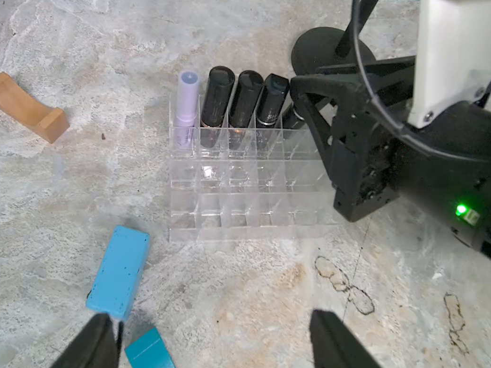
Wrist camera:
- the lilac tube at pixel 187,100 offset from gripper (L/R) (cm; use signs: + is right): -2
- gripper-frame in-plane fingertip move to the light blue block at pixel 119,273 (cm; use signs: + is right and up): (-7, -9)
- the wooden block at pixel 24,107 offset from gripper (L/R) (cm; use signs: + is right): -18
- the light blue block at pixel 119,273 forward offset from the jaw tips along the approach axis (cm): 11
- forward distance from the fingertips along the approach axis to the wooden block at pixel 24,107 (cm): 22
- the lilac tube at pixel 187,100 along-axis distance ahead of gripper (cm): 17
